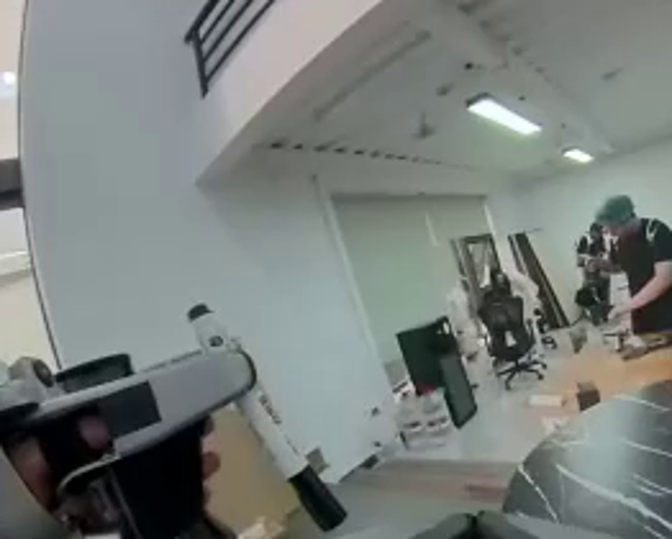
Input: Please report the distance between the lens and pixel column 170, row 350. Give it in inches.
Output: 114 in.
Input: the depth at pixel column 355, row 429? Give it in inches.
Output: 140 in.
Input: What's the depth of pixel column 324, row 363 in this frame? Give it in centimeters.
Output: About 360 cm from the camera.
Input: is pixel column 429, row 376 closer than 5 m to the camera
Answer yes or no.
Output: Yes
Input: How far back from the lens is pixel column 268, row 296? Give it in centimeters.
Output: Its depth is about 345 cm.
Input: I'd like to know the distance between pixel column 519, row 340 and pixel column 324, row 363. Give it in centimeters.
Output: Best guess: 226 cm.
